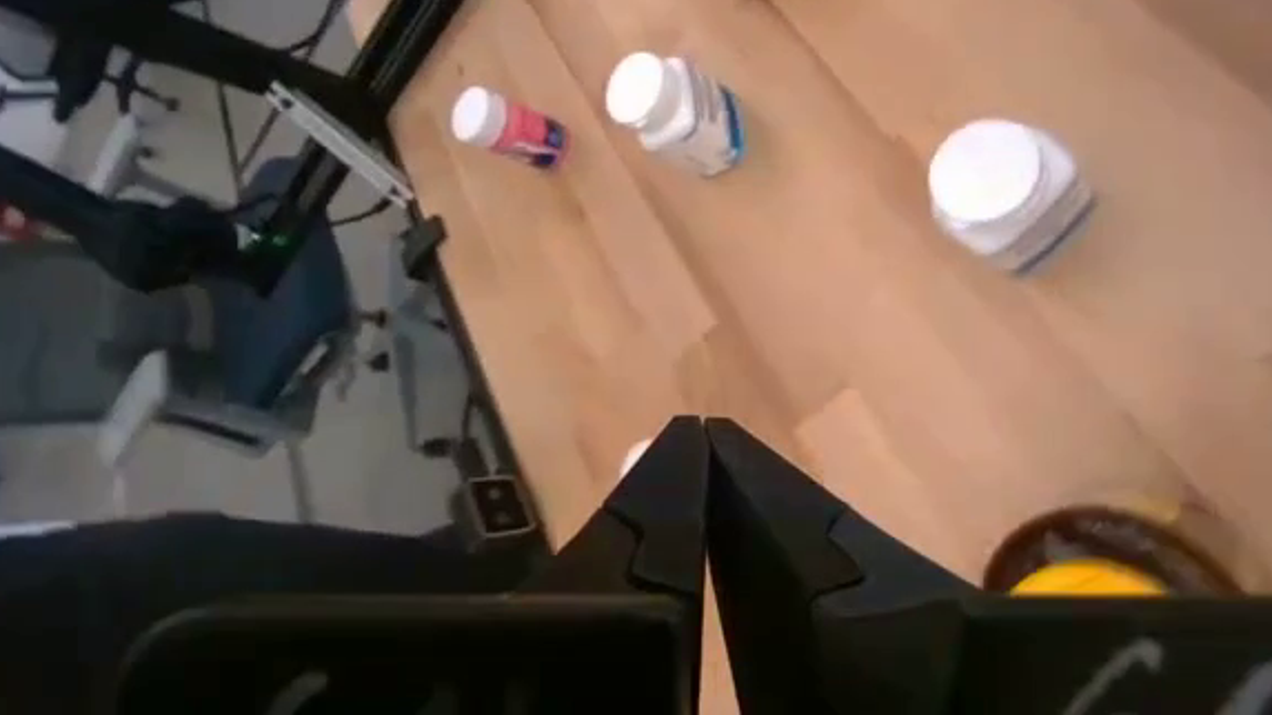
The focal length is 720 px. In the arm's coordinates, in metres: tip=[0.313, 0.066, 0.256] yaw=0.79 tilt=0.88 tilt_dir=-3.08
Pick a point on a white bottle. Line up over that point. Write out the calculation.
White bottle: at (669, 101)
Spot straight below the gripper: (1086, 447)
Offset right in the picture: about -0.159 m
Offset up in the picture: about 0.180 m
Picture right, in the arm's axes = (cos(yaw), sin(yaw)) = (cos(0.79), sin(0.79)) = (0.704, 0.710)
Picture up, in the arm's axes = (-sin(yaw), cos(yaw)) = (-0.710, 0.704)
Move = offset right * picture right + offset up * picture up = -0.159 * (0.704, 0.710) + 0.180 * (-0.710, 0.704) = (-0.240, 0.014) m
New position = tip + move = (0.313, 0.066) + (-0.240, 0.014) = (0.073, 0.080) m
Distance to move = sqrt((-0.240)^2 + 0.014^2) = 0.240 m
Lined up already (within 0.02 m)? 0.240 >= 0.02, so no
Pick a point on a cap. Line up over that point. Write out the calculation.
Cap: at (984, 174)
Spot straight below the gripper: (1086, 447)
Offset right in the picture: about -0.007 m
Offset up in the picture: about 0.100 m
Picture right, in the arm's axes = (cos(yaw), sin(yaw)) = (cos(0.79), sin(0.79)) = (0.704, 0.710)
Picture up, in the arm's axes = (-sin(yaw), cos(yaw)) = (-0.710, 0.704)
Move = offset right * picture right + offset up * picture up = -0.007 * (0.704, 0.710) + 0.100 * (-0.710, 0.704) = (-0.076, 0.065) m
New position = tip + move = (0.313, 0.066) + (-0.076, 0.065) = (0.237, 0.131) m
Distance to move = sqrt((-0.076)^2 + 0.065^2) = 0.100 m
Lined up already (within 0.02 m)? 0.100 >= 0.02, so no
